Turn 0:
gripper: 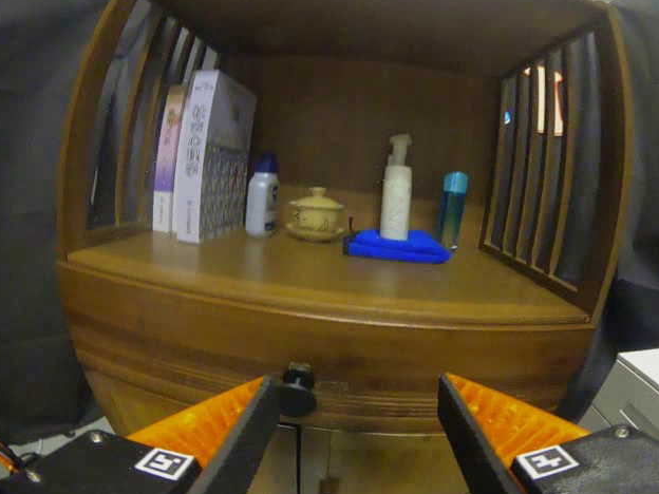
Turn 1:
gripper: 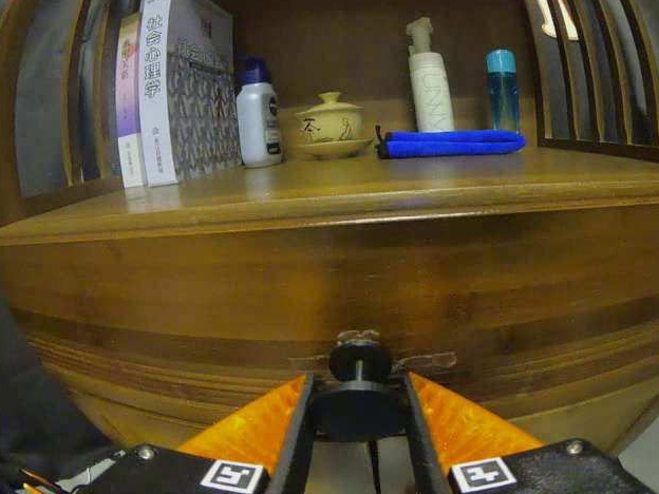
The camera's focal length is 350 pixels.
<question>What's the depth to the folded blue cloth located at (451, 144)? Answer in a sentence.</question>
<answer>In camera coordinates, the folded blue cloth located at (451, 144) has a depth of 28 cm.</answer>
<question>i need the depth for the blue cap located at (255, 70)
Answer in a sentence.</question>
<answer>From the viewpoint of this photo, the blue cap located at (255, 70) is 32 cm away.</answer>
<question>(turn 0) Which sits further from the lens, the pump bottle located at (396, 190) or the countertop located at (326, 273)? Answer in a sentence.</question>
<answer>Comparing the countertop located at (326, 273) with the pump bottle located at (396, 190), the object at greater depth is the pump bottle.</answer>
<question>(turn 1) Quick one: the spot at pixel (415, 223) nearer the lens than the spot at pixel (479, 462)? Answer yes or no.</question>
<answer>no</answer>
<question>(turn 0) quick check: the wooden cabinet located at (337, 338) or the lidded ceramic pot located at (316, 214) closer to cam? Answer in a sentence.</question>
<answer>Of the wooden cabinet located at (337, 338) and the lidded ceramic pot located at (316, 214), the camera is closer to the wooden cabinet.</answer>
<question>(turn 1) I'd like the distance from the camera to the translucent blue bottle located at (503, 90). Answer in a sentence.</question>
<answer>The translucent blue bottle located at (503, 90) is at a depth of 32 cm.</answer>
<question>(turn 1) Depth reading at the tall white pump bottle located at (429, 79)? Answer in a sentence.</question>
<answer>The z-distance from the camera to the tall white pump bottle located at (429, 79) is 34 cm.</answer>
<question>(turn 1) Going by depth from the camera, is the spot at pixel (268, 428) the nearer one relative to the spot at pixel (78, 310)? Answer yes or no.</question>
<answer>yes</answer>
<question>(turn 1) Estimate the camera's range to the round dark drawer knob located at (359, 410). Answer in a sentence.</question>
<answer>The image puts the round dark drawer knob located at (359, 410) at a depth of 11 cm.</answer>
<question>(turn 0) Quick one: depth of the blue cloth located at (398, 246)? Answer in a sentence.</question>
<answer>The camera sees the blue cloth located at (398, 246) at a depth of 44 cm.</answer>
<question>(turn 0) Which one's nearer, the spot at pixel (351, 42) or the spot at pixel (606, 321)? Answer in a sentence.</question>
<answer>The spot at pixel (351, 42) and the spot at pixel (606, 321) differ in depth, and the closer of them is the spot at pixel (351, 42).</answer>
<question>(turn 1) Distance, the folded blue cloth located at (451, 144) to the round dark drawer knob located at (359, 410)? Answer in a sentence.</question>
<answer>The folded blue cloth located at (451, 144) and the round dark drawer knob located at (359, 410) are 26 cm apart.</answer>
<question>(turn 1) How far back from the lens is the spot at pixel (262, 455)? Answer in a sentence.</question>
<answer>From the lens, the spot at pixel (262, 455) is about 8 cm away.</answer>
